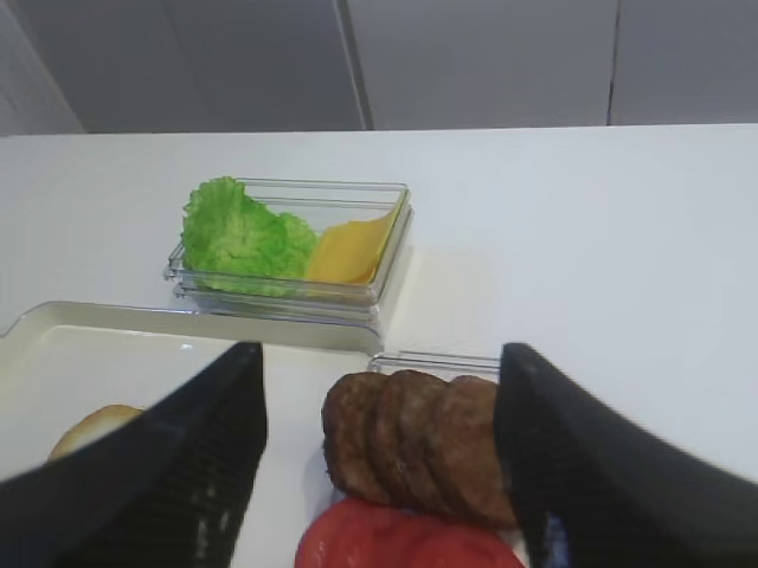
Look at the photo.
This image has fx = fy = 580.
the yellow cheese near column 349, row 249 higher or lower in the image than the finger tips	higher
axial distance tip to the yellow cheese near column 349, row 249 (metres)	0.39
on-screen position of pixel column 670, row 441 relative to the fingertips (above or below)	below
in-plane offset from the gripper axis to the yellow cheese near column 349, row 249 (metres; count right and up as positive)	-0.03, -0.11
